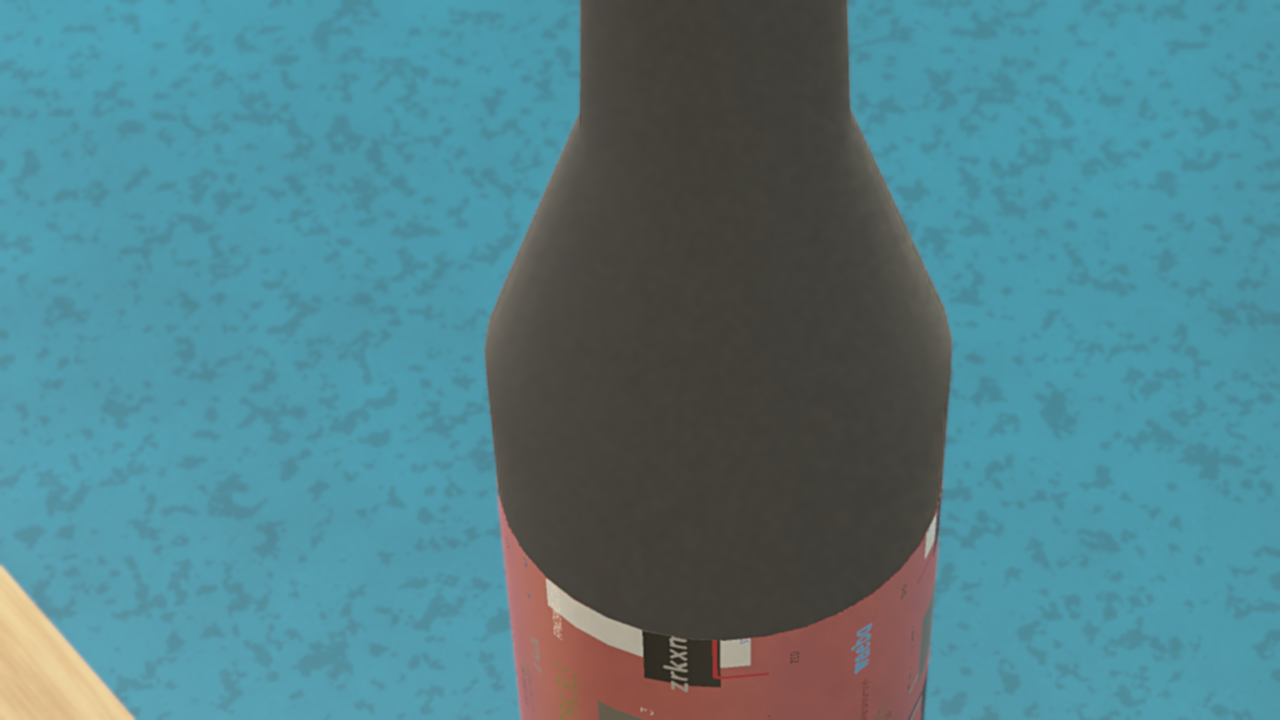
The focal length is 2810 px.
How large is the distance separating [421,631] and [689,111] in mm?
212

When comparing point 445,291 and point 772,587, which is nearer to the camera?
point 772,587

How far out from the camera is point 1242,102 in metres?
0.59

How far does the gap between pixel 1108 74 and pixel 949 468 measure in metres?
0.12

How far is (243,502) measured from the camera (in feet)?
1.72

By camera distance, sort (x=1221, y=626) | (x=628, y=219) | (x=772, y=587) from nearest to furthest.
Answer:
(x=628, y=219) → (x=772, y=587) → (x=1221, y=626)

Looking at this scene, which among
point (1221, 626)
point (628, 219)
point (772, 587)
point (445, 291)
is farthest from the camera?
point (445, 291)

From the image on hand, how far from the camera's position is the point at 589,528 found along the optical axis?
1.145ft

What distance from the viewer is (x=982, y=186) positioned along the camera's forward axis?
0.57 meters

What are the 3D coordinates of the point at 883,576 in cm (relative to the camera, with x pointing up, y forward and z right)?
(-2.8, 36.2, 3.1)

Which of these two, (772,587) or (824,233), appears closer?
(824,233)

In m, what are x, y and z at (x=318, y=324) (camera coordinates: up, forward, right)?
(0.007, 0.554, -0.063)

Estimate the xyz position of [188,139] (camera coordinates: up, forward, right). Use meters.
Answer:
(0.046, 0.591, -0.095)

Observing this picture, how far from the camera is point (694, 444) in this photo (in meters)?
0.34

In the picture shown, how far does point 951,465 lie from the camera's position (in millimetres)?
526

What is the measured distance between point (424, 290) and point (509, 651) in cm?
9.1

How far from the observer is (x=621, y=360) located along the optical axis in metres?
0.33

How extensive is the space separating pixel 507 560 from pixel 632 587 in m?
0.03

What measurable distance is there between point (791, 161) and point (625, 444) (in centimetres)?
4.3

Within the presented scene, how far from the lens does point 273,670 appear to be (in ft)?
1.64

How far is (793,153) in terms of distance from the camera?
31.8 centimetres

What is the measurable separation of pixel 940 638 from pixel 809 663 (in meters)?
0.14
